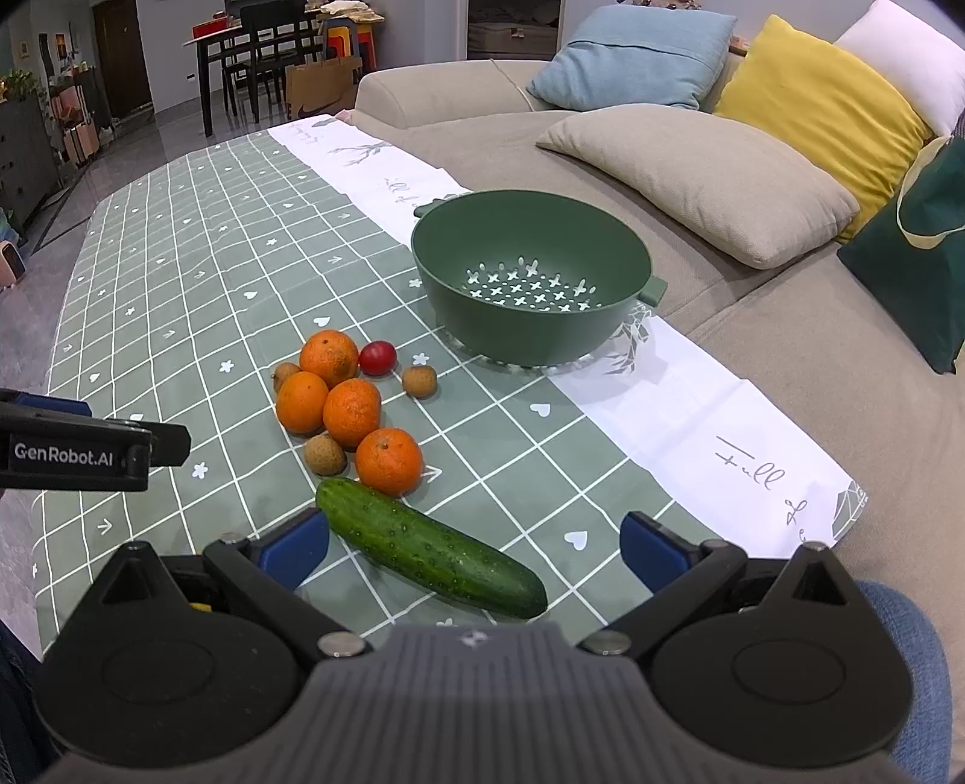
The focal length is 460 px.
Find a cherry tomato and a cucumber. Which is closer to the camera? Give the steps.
Cherry tomato: at (377, 357), depth ≈ 34.3 cm
Cucumber: at (429, 549), depth ≈ 23.3 cm
Comparison: 23.3 < 34.3
Closer to the camera: cucumber
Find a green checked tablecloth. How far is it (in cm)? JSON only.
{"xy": [181, 272], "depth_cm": 45.9}
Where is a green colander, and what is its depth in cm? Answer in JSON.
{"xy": [531, 275], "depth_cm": 44.5}
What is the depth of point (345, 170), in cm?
62.8
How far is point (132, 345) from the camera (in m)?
0.378
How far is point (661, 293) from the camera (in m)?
0.305
